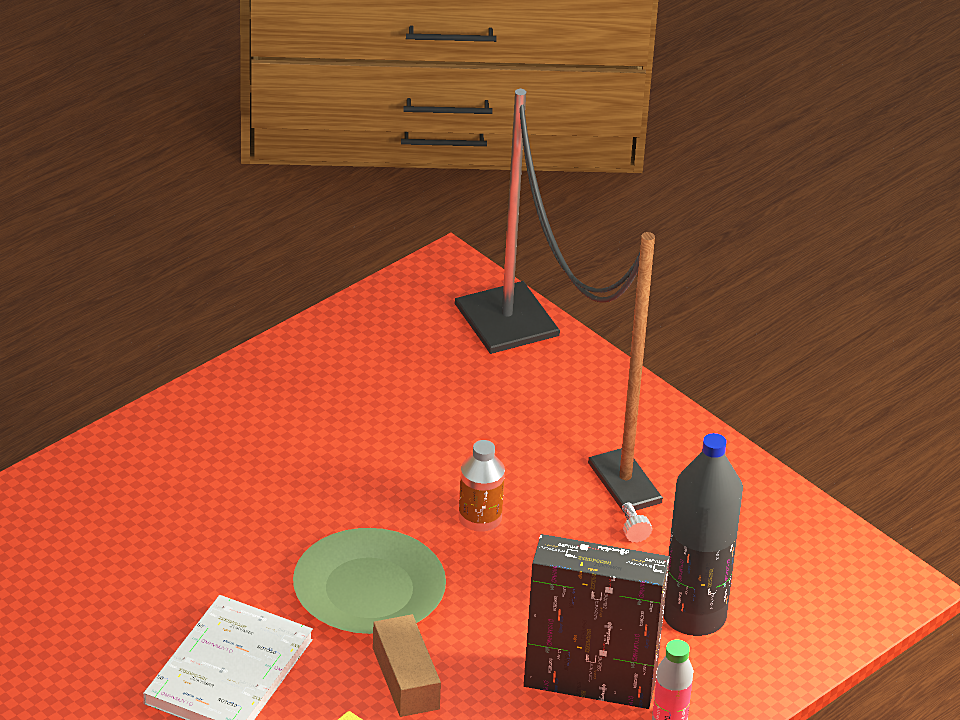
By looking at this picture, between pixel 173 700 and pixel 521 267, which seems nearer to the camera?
pixel 173 700

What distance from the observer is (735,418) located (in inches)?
224.06

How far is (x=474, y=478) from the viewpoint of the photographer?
4.46m

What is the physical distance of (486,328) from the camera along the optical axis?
15.862 feet

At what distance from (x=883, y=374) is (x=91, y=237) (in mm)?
1475

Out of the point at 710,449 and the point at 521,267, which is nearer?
the point at 710,449

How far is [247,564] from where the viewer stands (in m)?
4.45

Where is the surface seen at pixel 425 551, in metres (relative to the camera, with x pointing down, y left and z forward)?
(0.262, 0.075, 4.455)

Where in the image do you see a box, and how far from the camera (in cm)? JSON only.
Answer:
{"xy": [406, 665], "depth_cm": 423.7}

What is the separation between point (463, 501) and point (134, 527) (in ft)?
1.50

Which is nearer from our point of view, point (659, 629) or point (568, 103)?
point (659, 629)

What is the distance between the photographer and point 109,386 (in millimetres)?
5687

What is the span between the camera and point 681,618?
4.36m

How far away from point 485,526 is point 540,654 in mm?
317

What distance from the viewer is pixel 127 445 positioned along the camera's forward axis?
4.62 meters

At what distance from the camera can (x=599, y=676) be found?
4.25 meters

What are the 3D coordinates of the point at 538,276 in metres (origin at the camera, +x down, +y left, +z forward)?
(-0.154, -0.108, 5.976)

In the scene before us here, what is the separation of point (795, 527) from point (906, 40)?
229.5cm
